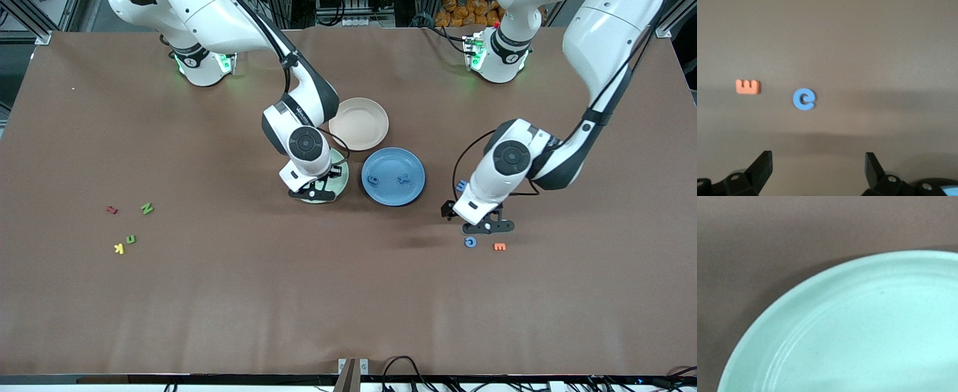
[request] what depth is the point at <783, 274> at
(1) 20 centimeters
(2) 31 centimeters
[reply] 1
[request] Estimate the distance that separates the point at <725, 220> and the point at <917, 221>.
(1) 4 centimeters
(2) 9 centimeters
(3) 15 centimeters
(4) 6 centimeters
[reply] 2
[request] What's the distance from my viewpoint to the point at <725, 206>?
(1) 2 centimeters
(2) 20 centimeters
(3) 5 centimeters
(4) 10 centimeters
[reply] 2
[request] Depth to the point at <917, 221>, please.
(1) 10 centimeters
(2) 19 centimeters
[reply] 2
